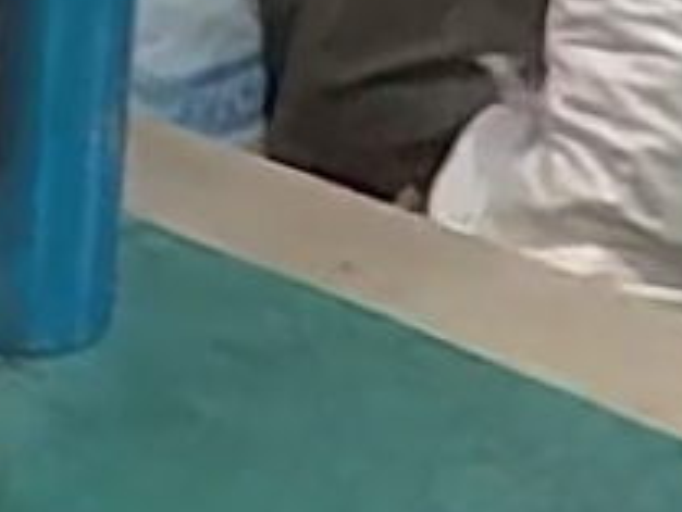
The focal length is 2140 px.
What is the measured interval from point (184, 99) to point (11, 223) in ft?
2.810

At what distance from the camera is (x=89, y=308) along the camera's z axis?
87.2 centimetres

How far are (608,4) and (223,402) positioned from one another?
73.6 cm

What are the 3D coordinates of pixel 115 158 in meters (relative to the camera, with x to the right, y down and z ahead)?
(-0.087, -0.038, 0.826)

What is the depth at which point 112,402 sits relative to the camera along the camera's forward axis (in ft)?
2.823

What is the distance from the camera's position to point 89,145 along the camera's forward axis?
0.810 meters

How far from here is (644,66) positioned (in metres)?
1.572

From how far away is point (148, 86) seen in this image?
161.4 cm

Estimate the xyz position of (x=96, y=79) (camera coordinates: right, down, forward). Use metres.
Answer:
(-0.089, -0.064, 0.778)

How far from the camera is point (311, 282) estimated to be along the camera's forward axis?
101.1 cm

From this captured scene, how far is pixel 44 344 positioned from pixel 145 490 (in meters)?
0.087

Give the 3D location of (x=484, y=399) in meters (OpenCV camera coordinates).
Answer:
(0.064, 0.064, 0.951)

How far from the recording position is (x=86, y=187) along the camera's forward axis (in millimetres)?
826

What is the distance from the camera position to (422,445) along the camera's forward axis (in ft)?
2.924

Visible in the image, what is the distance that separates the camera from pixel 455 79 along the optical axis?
6.964ft

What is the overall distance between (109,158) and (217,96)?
901 millimetres
